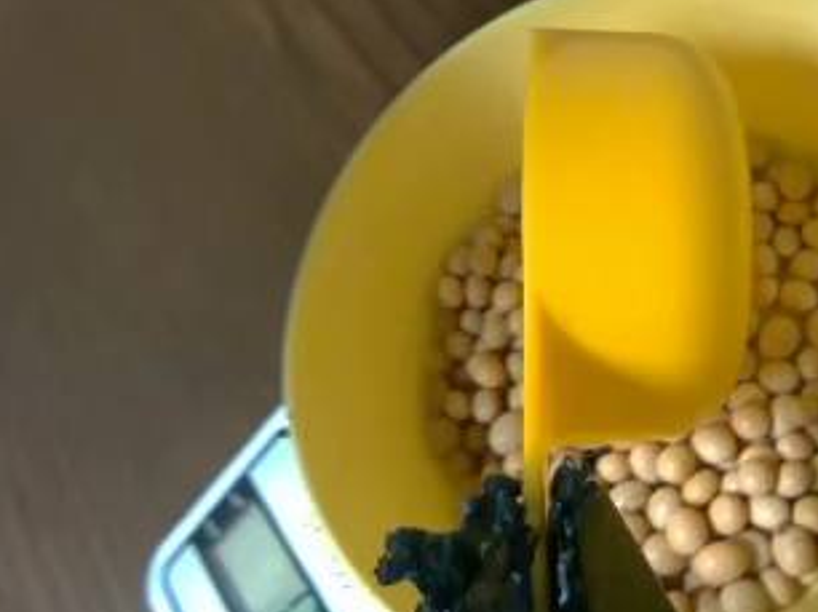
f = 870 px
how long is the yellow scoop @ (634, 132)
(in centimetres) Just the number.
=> 6
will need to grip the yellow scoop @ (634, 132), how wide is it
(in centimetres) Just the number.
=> 3
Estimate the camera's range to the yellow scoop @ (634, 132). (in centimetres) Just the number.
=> 11
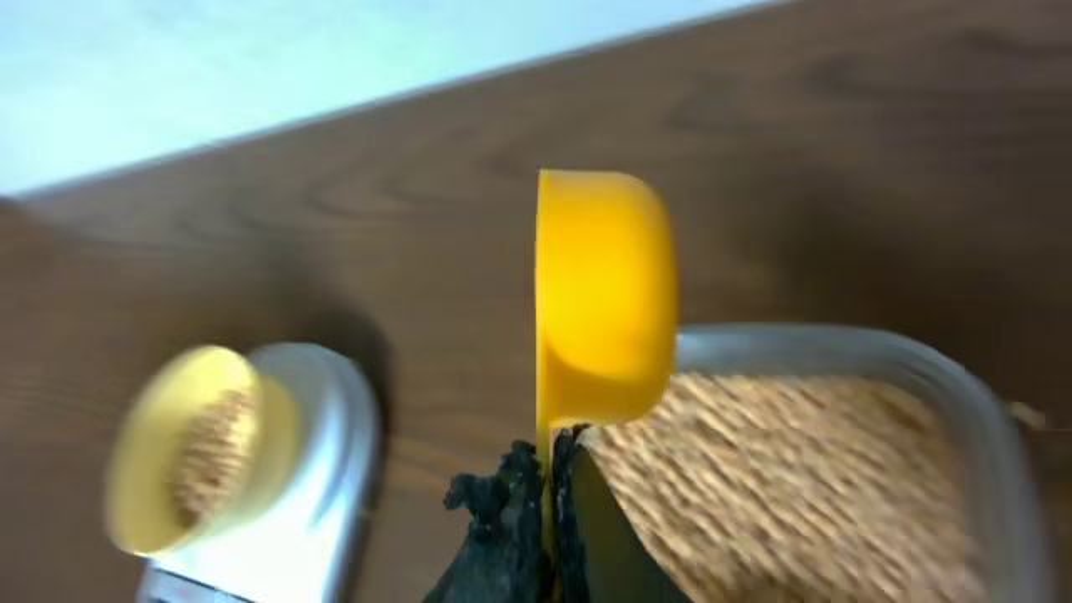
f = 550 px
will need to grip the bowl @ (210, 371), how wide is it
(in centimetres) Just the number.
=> 12
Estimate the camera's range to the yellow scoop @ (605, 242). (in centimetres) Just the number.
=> 11
